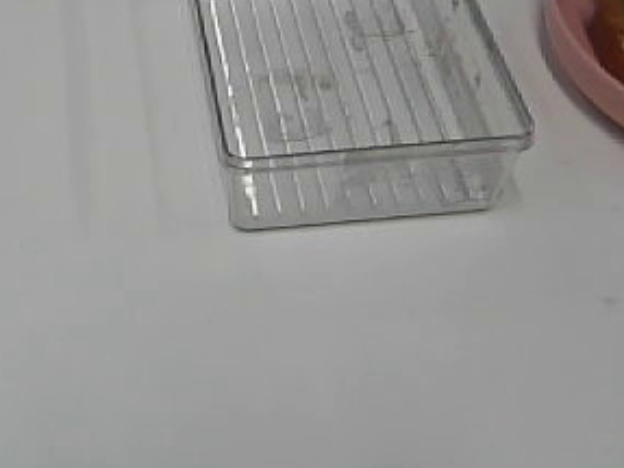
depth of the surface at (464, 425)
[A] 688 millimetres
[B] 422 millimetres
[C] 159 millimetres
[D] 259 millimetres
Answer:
B
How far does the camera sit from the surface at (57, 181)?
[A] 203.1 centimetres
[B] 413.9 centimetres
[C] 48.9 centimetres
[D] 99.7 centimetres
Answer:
C
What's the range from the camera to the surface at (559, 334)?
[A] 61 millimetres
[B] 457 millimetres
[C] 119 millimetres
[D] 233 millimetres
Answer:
B
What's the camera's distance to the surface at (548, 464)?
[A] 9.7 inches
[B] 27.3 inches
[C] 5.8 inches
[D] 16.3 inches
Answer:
D
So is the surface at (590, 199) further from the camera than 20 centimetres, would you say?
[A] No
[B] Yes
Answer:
B
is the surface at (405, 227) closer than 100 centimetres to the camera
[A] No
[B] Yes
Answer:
B
